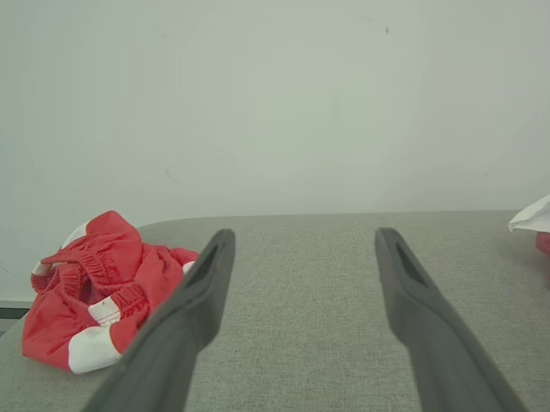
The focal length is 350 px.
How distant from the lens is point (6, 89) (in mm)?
698

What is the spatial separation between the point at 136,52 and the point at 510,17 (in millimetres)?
610

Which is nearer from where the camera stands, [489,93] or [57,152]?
[489,93]

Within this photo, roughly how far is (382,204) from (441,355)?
61.9 cm

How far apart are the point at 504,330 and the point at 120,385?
275 mm

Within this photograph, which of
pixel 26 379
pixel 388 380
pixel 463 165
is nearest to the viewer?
pixel 388 380

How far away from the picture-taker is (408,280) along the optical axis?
0.081m

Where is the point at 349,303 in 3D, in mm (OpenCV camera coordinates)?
(67, 87, 299)

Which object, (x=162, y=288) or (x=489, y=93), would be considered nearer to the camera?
(x=162, y=288)

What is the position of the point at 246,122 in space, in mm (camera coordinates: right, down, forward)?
(-46, -149, 646)

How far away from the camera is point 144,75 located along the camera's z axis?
64.8cm

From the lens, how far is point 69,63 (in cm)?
66.3

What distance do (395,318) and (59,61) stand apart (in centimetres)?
76.9

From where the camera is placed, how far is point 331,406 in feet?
0.708

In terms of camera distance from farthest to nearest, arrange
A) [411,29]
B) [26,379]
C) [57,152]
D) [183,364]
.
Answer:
1. [57,152]
2. [411,29]
3. [26,379]
4. [183,364]

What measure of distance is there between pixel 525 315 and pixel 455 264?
83mm

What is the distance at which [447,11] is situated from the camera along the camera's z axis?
53.4 centimetres

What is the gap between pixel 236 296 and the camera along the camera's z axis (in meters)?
0.333

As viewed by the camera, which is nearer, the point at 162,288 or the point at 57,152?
the point at 162,288

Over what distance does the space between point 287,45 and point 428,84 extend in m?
0.242

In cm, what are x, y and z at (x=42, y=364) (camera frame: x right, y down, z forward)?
(-19.5, 13.4, 29.5)

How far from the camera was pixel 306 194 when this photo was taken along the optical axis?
67.3 centimetres

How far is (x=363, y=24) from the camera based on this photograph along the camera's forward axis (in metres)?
0.562
